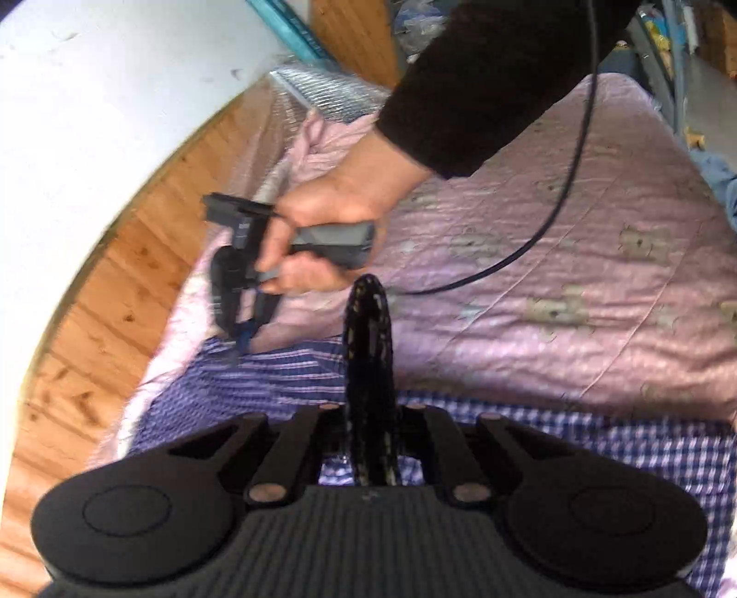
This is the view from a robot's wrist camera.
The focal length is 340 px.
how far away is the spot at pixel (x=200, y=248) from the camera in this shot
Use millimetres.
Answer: It's roughly 608 millimetres from the lens.
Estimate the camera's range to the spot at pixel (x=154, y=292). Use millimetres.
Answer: The spot at pixel (x=154, y=292) sits about 529 millimetres away.
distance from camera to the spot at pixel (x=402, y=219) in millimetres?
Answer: About 432 millimetres.
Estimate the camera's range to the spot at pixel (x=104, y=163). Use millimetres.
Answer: Maybe 420 millimetres.
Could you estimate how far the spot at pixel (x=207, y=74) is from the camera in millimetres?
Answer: 566 millimetres.
